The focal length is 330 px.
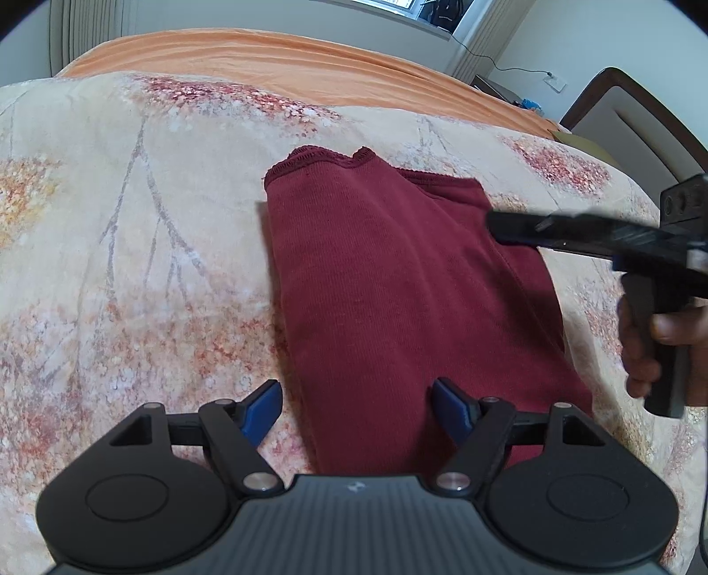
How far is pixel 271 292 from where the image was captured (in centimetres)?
19.8

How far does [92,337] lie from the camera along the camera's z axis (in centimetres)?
14.2

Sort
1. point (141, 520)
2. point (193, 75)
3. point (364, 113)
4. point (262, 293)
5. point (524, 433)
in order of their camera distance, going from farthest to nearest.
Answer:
1. point (364, 113)
2. point (193, 75)
3. point (262, 293)
4. point (524, 433)
5. point (141, 520)

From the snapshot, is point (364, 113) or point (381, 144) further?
point (364, 113)

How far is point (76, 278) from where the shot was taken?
14.8 centimetres

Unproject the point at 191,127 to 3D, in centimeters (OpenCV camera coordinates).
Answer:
(-14.0, -15.0, 21.9)

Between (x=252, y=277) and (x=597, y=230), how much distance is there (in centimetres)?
20.1

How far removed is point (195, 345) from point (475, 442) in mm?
157

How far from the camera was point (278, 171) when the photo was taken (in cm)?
19.7

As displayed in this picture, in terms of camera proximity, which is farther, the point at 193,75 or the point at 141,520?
the point at 193,75

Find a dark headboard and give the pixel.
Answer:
[637,115]

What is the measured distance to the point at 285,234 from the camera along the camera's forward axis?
17.5cm

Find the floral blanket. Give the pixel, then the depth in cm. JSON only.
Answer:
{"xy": [132, 247], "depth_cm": 17.1}

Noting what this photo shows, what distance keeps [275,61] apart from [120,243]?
0.775 m

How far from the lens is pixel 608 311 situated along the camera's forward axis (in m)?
0.345

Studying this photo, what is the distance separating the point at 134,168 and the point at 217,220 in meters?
0.094

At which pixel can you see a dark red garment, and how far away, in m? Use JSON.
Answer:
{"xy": [398, 283], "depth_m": 0.163}

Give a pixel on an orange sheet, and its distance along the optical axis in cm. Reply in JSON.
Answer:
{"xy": [275, 61], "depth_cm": 65.5}

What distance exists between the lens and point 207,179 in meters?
0.211

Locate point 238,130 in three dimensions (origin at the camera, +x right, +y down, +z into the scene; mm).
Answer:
(-101, -148, 234)

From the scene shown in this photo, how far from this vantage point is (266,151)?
0.240 m
